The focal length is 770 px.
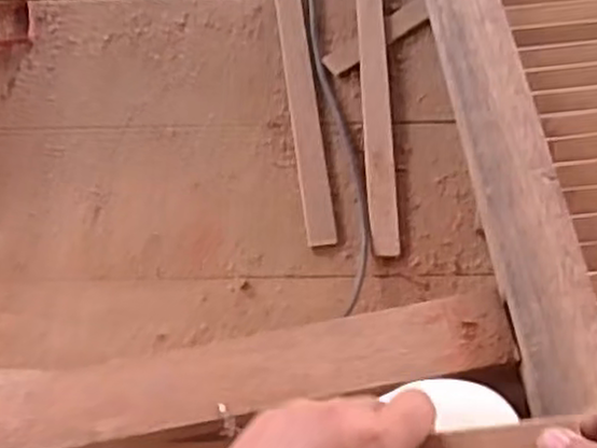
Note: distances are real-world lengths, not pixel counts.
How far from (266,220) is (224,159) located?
0.298 feet

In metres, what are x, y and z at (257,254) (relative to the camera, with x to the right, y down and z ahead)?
(-0.044, 0.033, 0.815)

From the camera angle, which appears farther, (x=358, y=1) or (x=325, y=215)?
(x=358, y=1)

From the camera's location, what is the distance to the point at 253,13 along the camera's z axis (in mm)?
955

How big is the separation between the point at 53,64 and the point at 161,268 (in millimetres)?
301

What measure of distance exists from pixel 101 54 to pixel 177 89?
0.107 metres

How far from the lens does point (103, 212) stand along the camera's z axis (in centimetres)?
84.3

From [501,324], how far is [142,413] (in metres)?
0.280

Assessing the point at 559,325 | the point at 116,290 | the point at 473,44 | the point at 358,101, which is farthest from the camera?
the point at 358,101

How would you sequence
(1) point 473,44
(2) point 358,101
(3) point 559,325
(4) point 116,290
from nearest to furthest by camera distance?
(3) point 559,325 → (1) point 473,44 → (4) point 116,290 → (2) point 358,101

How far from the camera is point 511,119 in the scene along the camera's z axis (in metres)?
0.657

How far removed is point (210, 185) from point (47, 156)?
0.617 feet

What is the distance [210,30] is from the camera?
0.947m

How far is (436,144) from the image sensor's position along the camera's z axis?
2.804ft

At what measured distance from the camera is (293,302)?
780mm

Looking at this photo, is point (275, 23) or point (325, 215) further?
point (275, 23)

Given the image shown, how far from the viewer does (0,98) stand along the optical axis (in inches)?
35.99

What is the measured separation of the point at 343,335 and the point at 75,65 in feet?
1.743

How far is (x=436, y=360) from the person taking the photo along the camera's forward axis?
57.4cm

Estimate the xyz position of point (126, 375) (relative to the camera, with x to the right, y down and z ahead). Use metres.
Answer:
(-0.133, 0.117, 0.595)

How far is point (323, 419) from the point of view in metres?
0.367

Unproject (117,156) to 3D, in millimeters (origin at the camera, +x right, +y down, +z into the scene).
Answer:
(-202, -75, 871)
